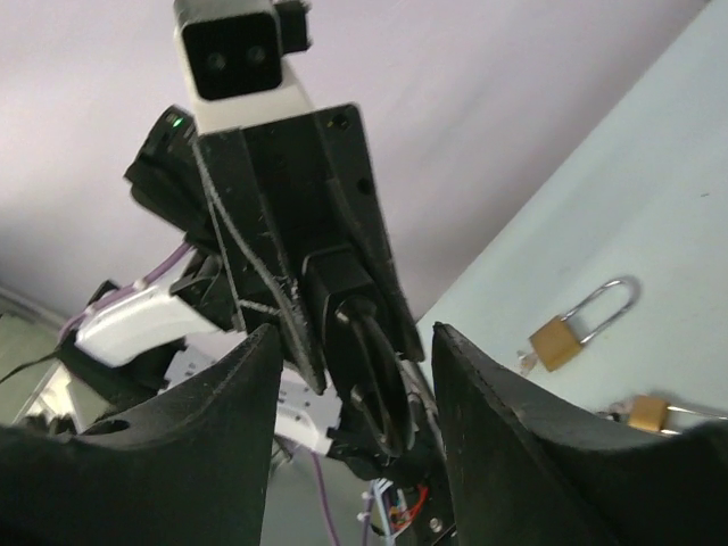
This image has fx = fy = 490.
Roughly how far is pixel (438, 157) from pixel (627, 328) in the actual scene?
39.6 centimeters

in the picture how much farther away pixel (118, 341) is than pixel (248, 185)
24.1 centimeters

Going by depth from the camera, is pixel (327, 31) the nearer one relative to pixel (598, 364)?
nope

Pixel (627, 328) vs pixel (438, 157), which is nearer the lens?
pixel (627, 328)

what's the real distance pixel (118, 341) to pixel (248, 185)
31.6 centimeters

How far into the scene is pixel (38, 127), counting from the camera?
65.0 centimeters

